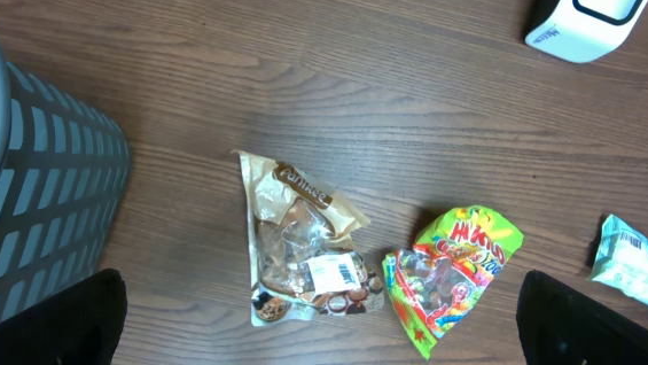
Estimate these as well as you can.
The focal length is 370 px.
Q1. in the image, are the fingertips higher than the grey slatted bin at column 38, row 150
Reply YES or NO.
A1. NO.

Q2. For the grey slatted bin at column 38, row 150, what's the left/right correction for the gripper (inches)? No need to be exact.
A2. Roughly 6 in left for the grey slatted bin at column 38, row 150.

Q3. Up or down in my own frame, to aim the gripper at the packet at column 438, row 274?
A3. For pointing at the packet at column 438, row 274, the required vertical shift in gripper coordinates is down.

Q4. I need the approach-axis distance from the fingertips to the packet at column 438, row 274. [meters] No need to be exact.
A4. Close to 0.23 m.

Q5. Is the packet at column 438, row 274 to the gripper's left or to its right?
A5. Easy: right.

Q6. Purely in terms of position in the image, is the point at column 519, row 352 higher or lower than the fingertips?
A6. In the image, the point at column 519, row 352 appears lower than the fingertips.

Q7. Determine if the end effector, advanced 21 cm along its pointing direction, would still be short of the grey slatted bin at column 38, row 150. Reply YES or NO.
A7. NO

